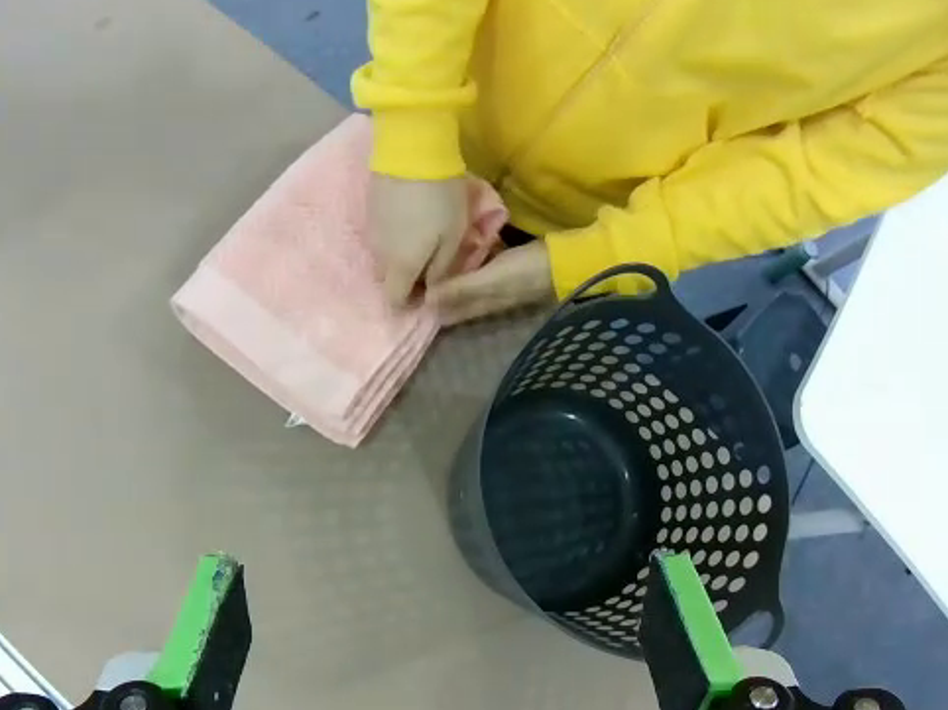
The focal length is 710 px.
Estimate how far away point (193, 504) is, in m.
0.588
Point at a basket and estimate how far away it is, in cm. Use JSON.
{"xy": [624, 474], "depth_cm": 65.8}
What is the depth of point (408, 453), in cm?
63.5
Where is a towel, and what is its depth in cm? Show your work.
Location: (303, 288)
Opposite edges: (252, 206), (428, 347)
Span in pixels = sqrt((428 - 252)**2 + (347 - 206)**2) = 226 px
True span ~ 19.5 cm
Distance from the camera = focal length * true span / span in pixels = 710 * 19.5 / 226 = 61.3 cm
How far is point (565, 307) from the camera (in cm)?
45.2
